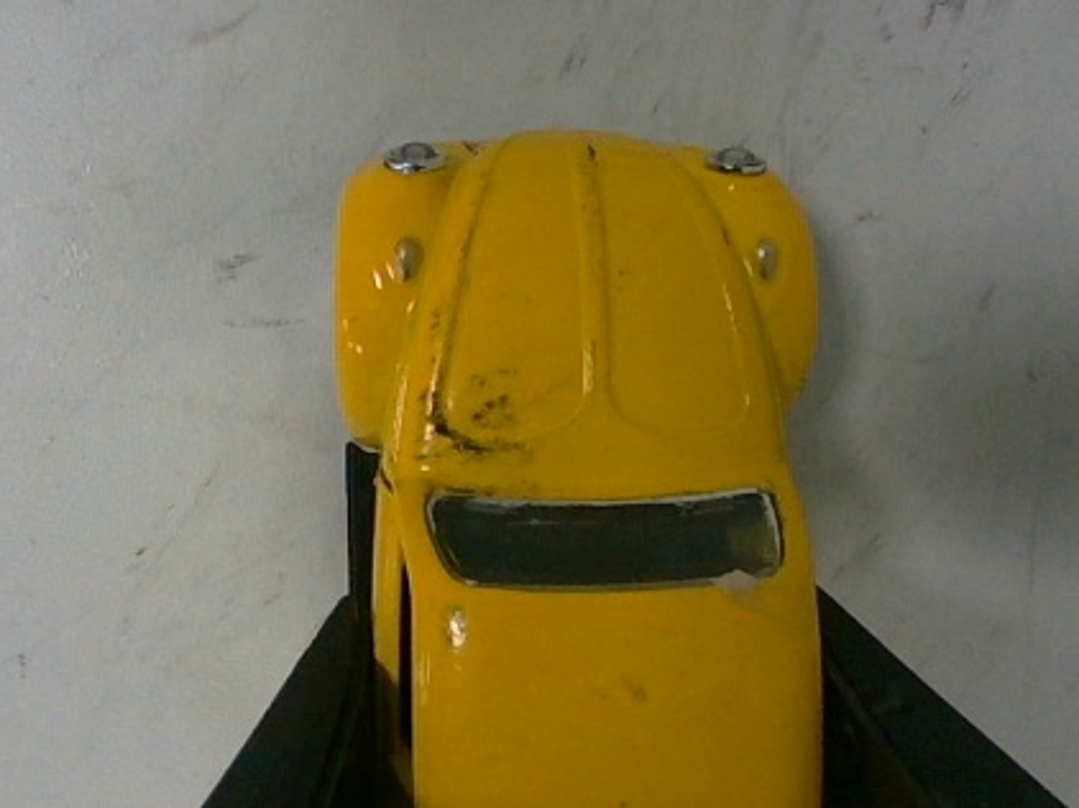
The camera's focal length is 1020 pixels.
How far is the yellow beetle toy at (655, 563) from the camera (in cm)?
8.2
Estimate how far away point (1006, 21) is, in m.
0.106
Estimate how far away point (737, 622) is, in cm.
7.7
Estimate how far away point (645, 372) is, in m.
0.084
